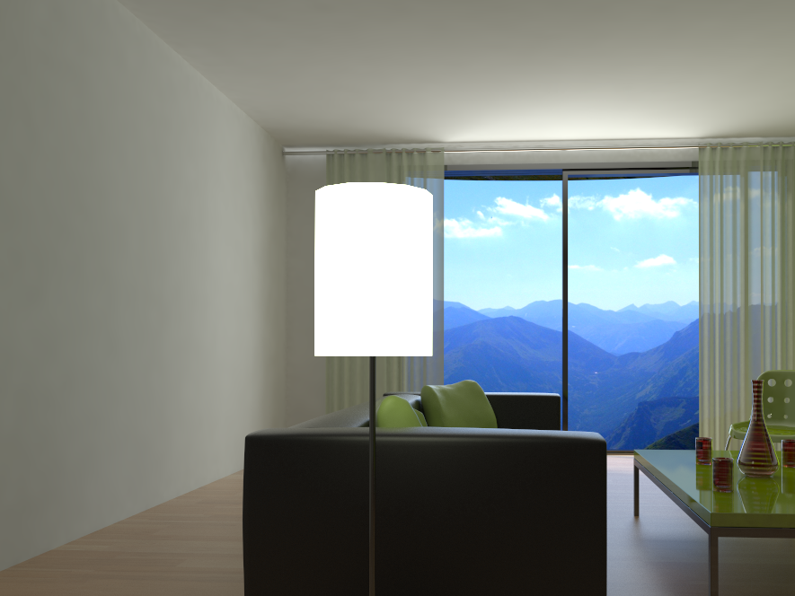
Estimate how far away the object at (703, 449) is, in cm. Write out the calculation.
Edges: (703, 436), (703, 465)
Physical size ≈ 13.0 cm
Size in pixels = 465 − 436 = 29 px
Focal length ≈ 800 px
Distance from the camera = focal length × physical size / size in pixels = 800 × 13.0 / 29 = 358.6 cm
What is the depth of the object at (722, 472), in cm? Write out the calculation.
Edges: (723, 456), (723, 492)
Physical size ≈ 13.3 cm
Size in pixels = 492 − 456 = 36 px
Distance from the camera = focal length × physical size / size in pixels = 800 × 13.3 / 36 = 295.6 cm
